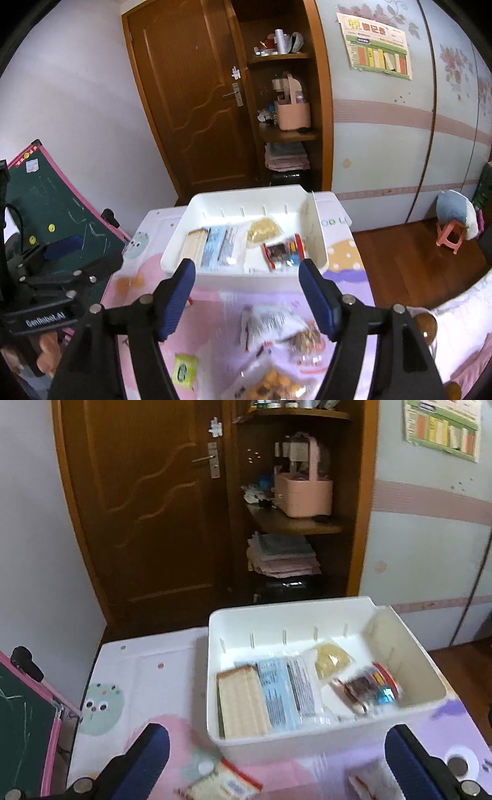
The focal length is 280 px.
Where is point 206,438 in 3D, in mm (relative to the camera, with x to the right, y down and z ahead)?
(-204, -789, 1211)

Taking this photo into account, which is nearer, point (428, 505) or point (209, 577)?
point (428, 505)

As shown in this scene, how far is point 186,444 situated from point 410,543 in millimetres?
1085

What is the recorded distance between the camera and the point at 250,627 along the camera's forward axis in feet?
1.612

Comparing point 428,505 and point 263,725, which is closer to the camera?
point 263,725

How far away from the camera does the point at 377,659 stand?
465 mm

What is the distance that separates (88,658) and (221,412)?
4.571 ft

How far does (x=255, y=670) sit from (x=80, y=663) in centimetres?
121.4

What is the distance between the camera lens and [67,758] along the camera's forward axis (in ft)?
2.431

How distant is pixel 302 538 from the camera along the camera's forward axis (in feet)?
4.498

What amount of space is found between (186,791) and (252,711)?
133 mm

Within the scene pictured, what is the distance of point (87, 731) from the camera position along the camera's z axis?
0.384m

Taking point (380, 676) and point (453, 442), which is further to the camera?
point (453, 442)

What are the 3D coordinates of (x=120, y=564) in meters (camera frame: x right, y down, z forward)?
(-0.709, -0.223, 1.496)

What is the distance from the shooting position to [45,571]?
40.08 inches

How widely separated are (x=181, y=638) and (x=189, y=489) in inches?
40.19

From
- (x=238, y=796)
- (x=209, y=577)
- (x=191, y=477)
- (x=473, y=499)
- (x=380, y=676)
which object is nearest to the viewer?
(x=238, y=796)

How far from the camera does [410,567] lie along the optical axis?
100.7 centimetres

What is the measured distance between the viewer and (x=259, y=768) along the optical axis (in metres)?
0.321

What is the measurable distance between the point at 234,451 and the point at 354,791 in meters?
1.385

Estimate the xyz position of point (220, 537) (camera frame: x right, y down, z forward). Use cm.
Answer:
(-13.9, -34.0, 151.4)

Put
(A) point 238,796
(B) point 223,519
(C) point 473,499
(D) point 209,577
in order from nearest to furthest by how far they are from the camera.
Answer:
(A) point 238,796 < (C) point 473,499 < (B) point 223,519 < (D) point 209,577

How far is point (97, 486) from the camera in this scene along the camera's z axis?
1.238 meters
